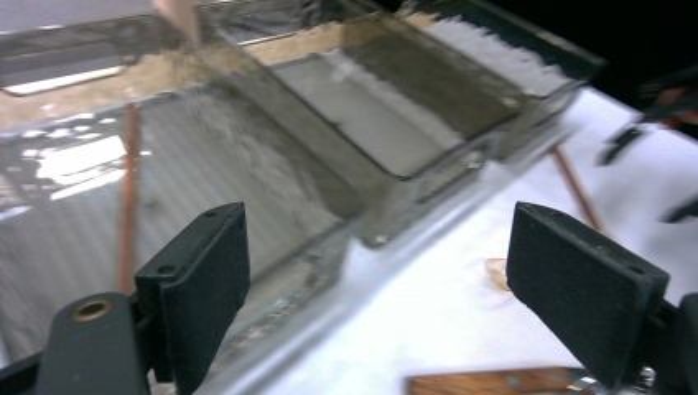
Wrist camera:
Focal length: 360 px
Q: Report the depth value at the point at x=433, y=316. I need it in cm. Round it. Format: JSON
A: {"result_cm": 24}
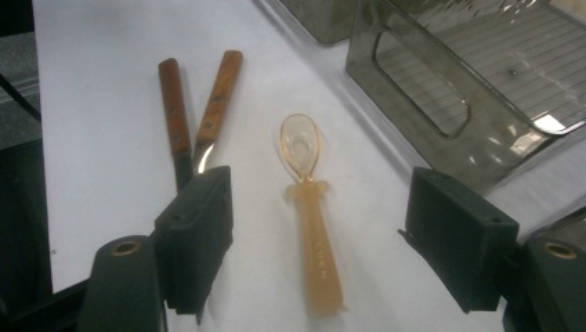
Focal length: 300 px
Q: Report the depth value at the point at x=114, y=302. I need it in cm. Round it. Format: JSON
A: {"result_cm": 5}
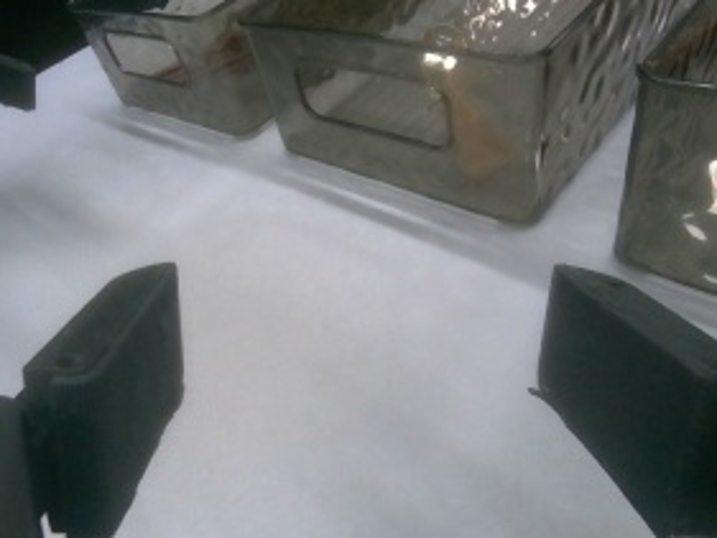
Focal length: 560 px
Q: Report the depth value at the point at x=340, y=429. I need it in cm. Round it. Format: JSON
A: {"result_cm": 19}
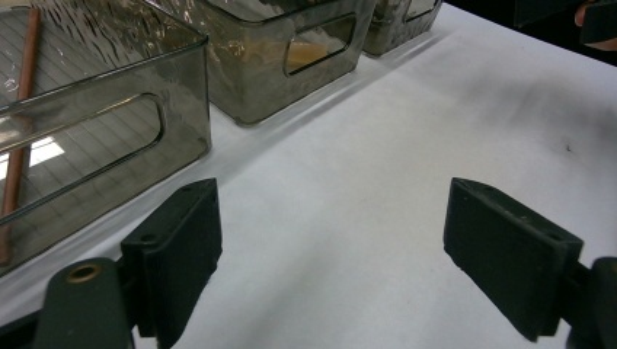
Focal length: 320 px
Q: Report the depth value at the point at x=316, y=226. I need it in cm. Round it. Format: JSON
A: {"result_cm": 18}
